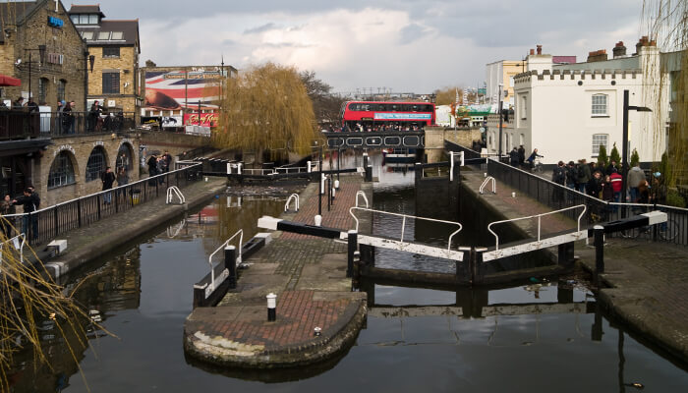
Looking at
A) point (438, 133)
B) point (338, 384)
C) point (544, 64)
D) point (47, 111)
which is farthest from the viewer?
point (438, 133)

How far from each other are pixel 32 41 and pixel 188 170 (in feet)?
35.9

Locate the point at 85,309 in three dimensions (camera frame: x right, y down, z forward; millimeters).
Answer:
(-5440, 2384, 14258)

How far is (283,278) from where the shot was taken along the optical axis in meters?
15.2

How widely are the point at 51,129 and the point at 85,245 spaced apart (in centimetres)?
918

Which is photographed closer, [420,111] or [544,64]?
[544,64]

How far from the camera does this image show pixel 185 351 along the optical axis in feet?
37.4

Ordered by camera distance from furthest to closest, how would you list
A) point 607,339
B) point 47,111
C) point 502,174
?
point 502,174 > point 47,111 > point 607,339

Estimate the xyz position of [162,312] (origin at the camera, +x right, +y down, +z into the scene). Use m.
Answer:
(-3.77, 2.42, 14.10)

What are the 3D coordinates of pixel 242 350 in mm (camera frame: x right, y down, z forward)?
(-1584, 2395, 10570)

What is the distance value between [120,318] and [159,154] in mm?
39775

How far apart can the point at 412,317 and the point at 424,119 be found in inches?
2632

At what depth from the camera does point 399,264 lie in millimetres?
19797

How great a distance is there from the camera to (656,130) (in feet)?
38.0

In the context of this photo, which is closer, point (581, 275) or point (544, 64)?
point (581, 275)

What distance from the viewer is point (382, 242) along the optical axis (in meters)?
15.8

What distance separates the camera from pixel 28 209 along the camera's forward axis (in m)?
18.4

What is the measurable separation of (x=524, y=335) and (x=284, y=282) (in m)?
5.15

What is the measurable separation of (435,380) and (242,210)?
67.7 ft

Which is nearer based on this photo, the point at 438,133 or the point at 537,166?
the point at 537,166

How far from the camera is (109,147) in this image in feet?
109

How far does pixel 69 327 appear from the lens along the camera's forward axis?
12.9 metres

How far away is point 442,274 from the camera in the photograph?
1634cm
